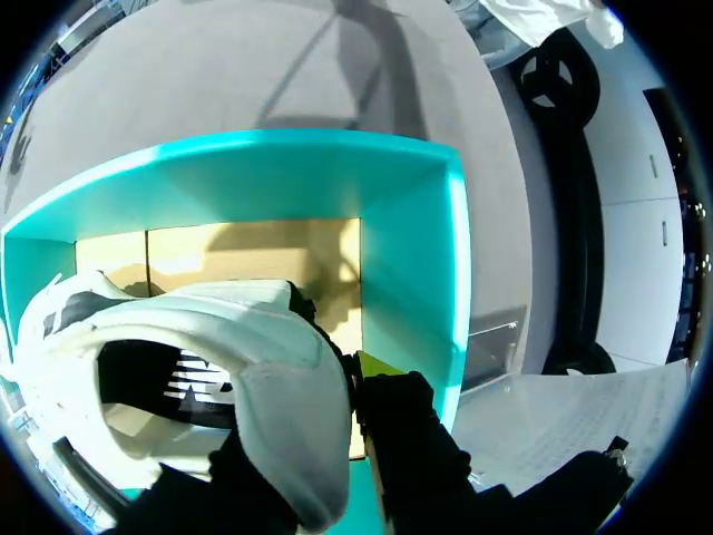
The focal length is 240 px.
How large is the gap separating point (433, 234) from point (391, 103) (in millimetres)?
220

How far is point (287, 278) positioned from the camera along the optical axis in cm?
20.1

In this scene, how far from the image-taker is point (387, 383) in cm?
7.8

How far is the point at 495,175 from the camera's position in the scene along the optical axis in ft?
0.86

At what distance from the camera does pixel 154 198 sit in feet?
0.30

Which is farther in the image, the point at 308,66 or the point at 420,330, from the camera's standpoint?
the point at 308,66

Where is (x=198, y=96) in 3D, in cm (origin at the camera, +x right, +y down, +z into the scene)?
(-17.2, -19.5, 17.4)

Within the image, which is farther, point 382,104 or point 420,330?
point 382,104

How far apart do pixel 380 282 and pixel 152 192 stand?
0.15 meters

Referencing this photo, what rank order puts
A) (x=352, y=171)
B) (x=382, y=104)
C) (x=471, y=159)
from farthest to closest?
(x=471, y=159) > (x=382, y=104) > (x=352, y=171)

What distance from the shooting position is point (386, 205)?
148 mm

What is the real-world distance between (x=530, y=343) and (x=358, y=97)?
44.3cm

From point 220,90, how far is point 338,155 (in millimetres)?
234

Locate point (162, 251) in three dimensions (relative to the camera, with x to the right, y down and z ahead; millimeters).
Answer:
(-179, -15, 173)

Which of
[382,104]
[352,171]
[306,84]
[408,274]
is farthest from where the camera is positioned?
[382,104]

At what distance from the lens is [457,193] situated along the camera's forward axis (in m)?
0.08

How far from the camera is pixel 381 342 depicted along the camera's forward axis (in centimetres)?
16.8

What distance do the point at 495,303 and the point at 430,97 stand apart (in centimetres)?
28.6

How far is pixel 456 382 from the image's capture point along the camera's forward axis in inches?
3.44

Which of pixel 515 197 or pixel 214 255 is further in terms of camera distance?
pixel 515 197

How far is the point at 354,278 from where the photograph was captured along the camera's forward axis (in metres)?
0.21

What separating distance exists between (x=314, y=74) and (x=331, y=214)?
0.600 ft

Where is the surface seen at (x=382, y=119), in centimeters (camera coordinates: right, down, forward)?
(3.7, -16.3, 22.3)
